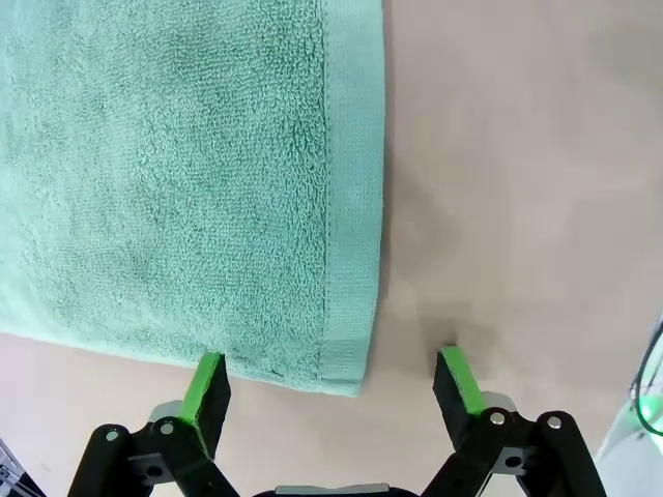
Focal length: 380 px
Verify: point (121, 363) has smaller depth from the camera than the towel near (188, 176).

no

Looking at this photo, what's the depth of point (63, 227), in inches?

5.9 in

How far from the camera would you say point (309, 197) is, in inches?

4.9 in

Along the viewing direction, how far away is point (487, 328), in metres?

0.136 m

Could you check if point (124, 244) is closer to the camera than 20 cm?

yes

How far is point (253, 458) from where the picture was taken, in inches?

7.5 in

